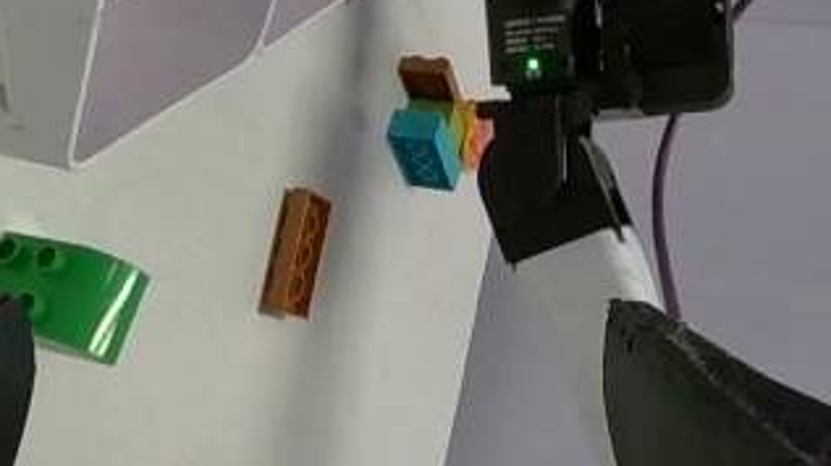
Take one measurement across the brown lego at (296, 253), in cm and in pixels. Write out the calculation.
Real span ~ 6.3 cm
Edge pixels: (283, 314), (310, 191)
Span in pixels = sqrt((310 - 283)**2 + (314 - 191)**2) = 126 px
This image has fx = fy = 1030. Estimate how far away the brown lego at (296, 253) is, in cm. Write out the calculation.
Depth = focal length * real span / span in pixels = 1030 * 6.3 / 126 = 51.5 cm
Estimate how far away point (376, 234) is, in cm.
64.6
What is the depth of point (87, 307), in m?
0.320
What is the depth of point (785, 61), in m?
0.917
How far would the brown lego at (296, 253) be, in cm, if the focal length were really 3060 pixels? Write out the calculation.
Depth = focal length * real span / span in pixels = 3060 * 6.3 / 126 = 153.0 cm
